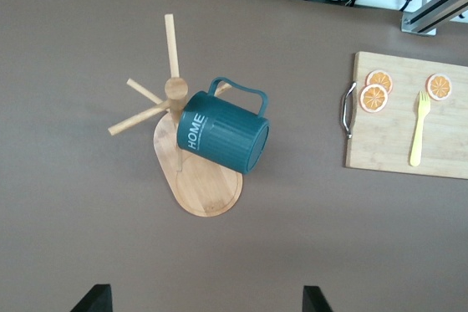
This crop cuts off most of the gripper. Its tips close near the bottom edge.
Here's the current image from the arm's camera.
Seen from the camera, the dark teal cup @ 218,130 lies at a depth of 38.8 cm.
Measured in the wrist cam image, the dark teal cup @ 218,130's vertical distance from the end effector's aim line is 10.4 cm up.
